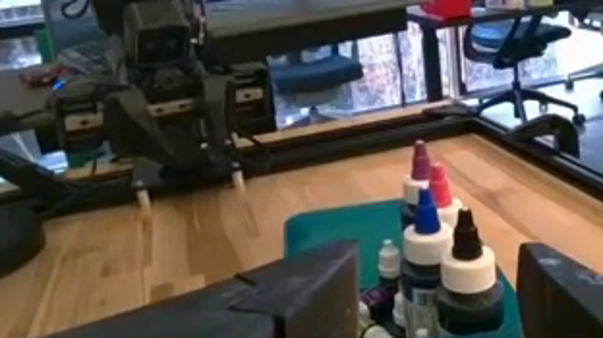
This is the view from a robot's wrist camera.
Prompt: how far away is the small bottle at [472, 292] from the camera in this shot
Options: 17.1 cm | 30.9 cm | 5.2 cm | 9.4 cm
Response: 30.9 cm

Prompt: Before the grasp: does the small bottle at [472, 292] fit within a 1.4 cm grip aperture?
Options: No | Yes
Response: No

Prompt: What would a ruler say the small bottle at [472, 292] is, lengthwise?
Options: 6.1 cm | 9.7 cm
Response: 6.1 cm

